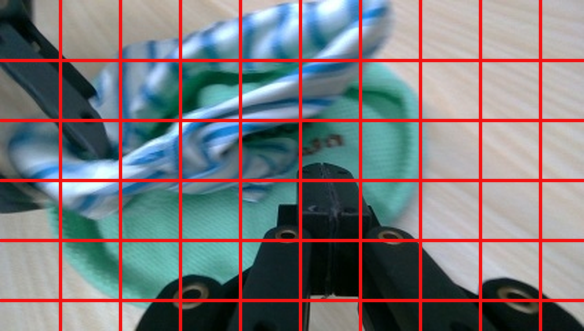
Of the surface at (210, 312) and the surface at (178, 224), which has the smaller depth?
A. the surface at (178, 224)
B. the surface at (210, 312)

B

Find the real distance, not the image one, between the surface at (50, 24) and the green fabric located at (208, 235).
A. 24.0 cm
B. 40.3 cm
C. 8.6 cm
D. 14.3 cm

A

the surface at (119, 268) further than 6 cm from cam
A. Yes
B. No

A

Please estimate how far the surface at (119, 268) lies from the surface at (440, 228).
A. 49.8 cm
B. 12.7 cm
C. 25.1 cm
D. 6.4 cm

B

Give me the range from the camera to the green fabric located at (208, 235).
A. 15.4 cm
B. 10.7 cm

B

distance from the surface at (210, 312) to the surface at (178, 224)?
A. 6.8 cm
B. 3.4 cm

A

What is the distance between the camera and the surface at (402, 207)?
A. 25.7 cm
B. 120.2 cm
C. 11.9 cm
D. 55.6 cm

C

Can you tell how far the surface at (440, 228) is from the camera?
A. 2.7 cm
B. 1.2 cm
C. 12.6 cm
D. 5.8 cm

C

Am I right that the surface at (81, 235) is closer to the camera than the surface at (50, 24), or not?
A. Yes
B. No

A

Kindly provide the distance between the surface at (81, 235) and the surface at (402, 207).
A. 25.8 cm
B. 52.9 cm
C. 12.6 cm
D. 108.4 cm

C

